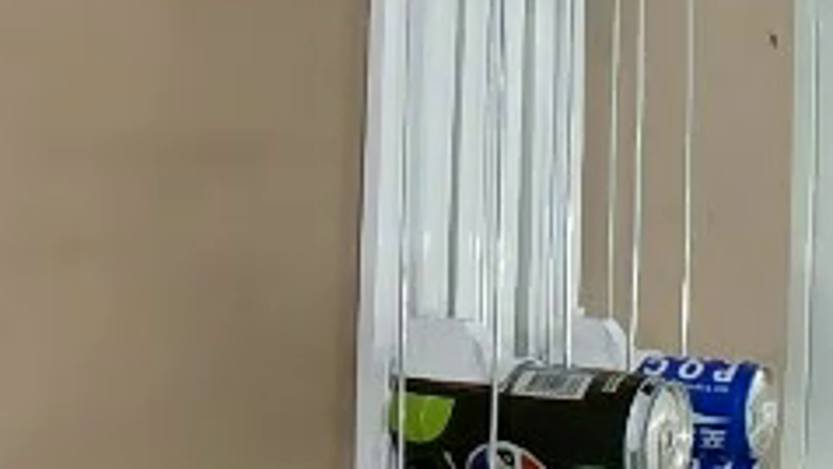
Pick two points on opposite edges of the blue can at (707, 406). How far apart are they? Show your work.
Physical size: about 5.1 cm
Endpoints: (702, 448), (713, 358)
Size in pixels = sqrt((713 - 702)^2 + (448 - 358)^2) = 91 px
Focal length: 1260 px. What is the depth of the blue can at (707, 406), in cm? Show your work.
Depth = focal length * physical size / size in pixels = 1260 * 5.1 / 91 = 70.6 cm
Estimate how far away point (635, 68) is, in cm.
87.9
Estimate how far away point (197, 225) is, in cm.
50.2
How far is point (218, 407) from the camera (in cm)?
51.4
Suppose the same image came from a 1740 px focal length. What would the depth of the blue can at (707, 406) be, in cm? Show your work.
Depth = focal length * physical size / size in pixels = 1740 * 5.1 / 91 = 97.5 cm
